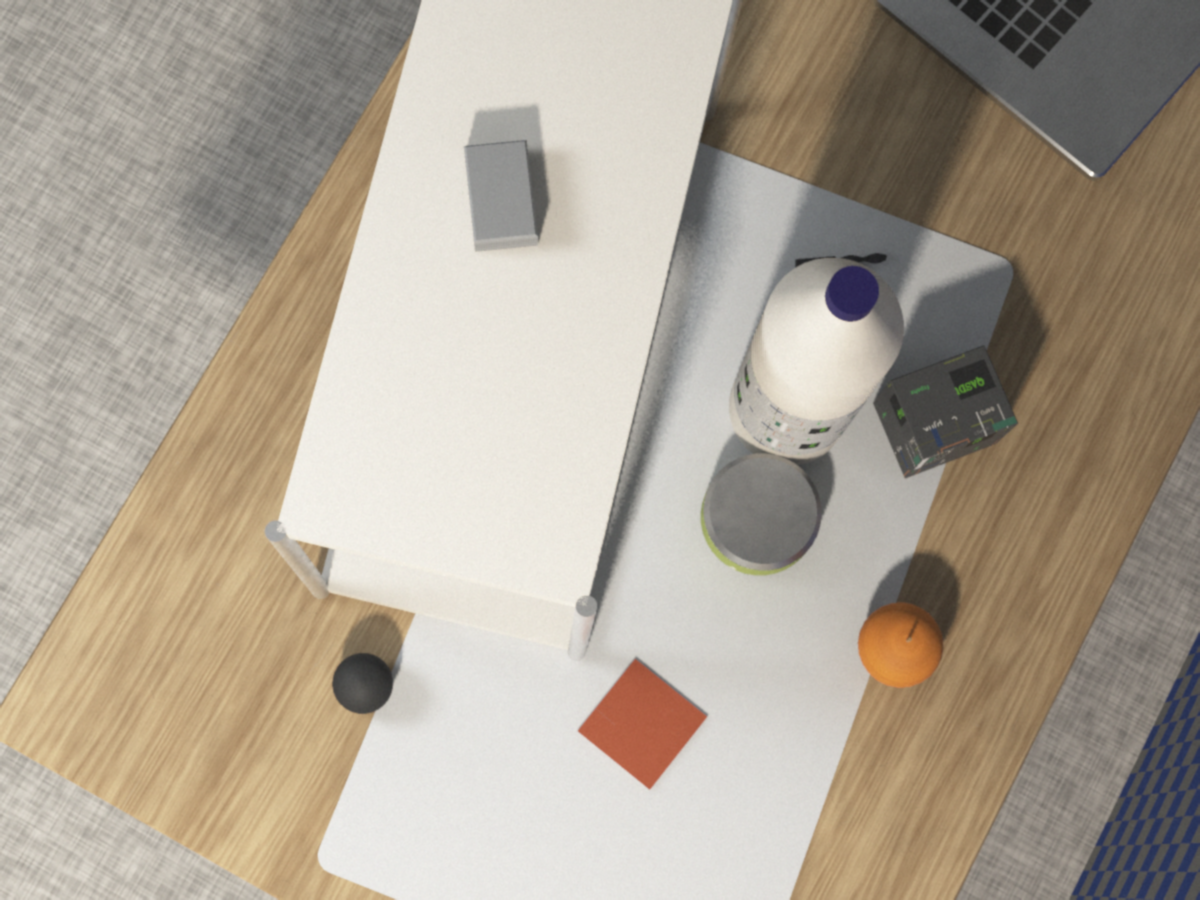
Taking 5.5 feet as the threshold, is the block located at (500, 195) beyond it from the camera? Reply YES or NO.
NO
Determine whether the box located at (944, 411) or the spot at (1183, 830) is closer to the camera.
the box located at (944, 411)
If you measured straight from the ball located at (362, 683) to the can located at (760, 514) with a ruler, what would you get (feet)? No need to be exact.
1 foot
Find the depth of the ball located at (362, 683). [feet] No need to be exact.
5 feet
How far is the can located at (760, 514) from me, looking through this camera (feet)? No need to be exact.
5 feet
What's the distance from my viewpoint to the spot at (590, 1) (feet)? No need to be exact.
4 feet
